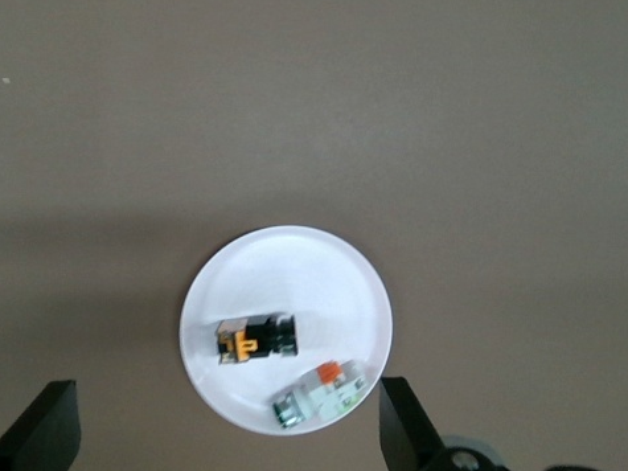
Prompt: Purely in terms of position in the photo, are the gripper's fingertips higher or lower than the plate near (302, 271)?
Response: lower

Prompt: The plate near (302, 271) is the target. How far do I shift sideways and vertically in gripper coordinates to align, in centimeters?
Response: 4.9 cm right, 3.6 cm down

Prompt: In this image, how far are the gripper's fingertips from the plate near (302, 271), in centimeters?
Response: roughly 29.5 cm

